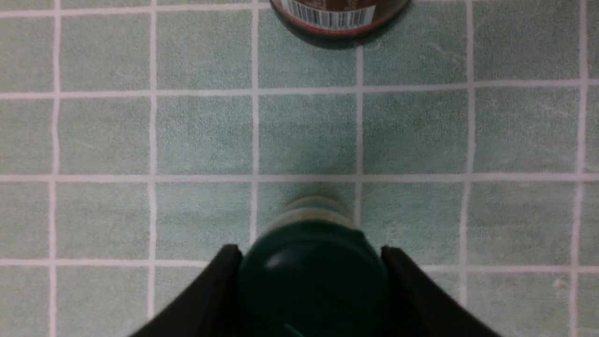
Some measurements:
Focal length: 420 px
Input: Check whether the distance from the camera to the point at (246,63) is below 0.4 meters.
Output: Yes.
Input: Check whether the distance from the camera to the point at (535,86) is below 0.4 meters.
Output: Yes.
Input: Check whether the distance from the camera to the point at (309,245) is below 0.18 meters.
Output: Yes.
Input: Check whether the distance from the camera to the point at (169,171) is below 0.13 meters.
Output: No.
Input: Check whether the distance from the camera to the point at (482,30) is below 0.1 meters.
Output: No.
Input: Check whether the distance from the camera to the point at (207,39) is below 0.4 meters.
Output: Yes.
